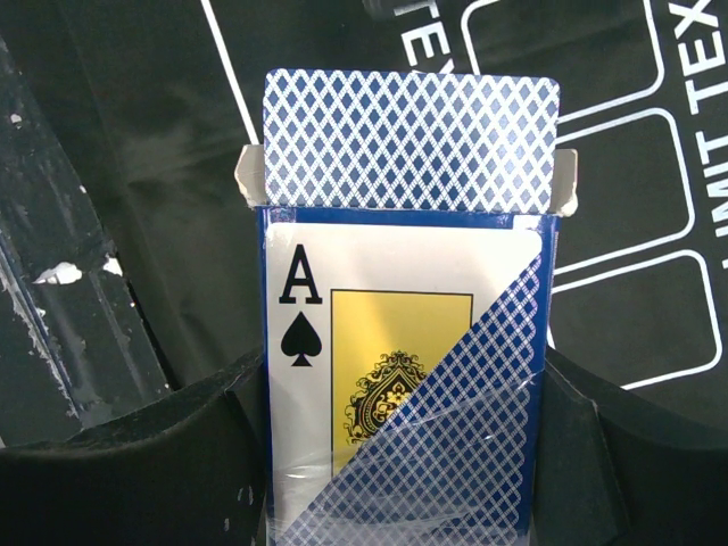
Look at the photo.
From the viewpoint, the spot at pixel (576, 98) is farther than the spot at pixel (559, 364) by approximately 5.5 inches.
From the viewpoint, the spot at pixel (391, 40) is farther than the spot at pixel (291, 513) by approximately 5.5 inches.
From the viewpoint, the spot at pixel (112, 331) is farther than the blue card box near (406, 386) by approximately 8.0 inches.
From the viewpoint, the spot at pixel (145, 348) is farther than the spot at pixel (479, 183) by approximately 8.3 inches.
